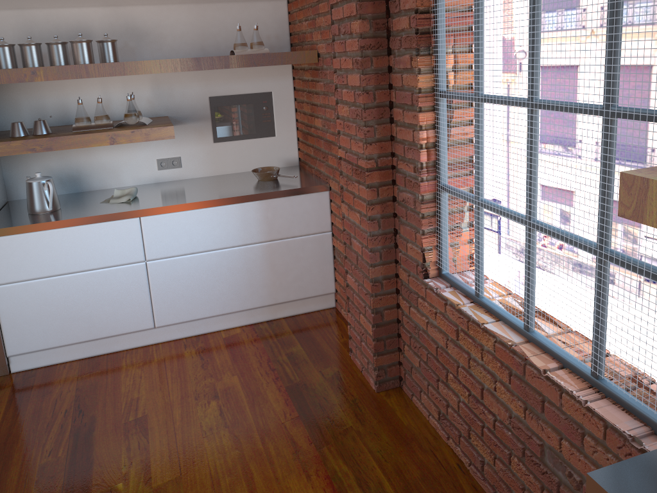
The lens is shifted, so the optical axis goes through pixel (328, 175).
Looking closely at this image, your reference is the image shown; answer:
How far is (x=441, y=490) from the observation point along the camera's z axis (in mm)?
2210

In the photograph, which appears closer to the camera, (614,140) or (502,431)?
(614,140)

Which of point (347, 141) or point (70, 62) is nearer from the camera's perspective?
point (347, 141)

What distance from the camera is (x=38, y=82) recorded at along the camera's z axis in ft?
11.9

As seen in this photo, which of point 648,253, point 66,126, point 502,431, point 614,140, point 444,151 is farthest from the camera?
point 648,253

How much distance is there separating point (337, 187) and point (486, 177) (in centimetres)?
398

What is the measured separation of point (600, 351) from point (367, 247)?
1275 mm

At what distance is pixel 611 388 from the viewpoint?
5.26 feet

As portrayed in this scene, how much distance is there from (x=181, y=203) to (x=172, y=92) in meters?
0.93

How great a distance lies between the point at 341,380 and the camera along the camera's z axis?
2980 mm

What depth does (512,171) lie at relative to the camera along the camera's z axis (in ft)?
21.6

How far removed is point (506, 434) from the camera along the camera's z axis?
200cm

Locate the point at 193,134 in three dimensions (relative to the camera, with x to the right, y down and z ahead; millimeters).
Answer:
(-959, -291, 4010)

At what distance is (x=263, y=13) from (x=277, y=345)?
7.42ft

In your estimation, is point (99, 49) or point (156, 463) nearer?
point (156, 463)

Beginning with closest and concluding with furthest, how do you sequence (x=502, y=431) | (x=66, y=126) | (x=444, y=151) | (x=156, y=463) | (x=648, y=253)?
(x=502, y=431) → (x=444, y=151) → (x=156, y=463) → (x=66, y=126) → (x=648, y=253)

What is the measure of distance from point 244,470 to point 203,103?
2434 mm

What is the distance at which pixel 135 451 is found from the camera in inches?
99.9

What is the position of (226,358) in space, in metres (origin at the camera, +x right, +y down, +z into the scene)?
(-0.59, 1.06, 3.27)

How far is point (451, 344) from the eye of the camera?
2312 millimetres

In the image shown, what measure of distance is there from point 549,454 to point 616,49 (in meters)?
1.26

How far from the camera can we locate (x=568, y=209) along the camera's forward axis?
5972 millimetres

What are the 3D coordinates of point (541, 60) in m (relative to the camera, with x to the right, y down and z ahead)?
(2.26, -1.22, 5.98)
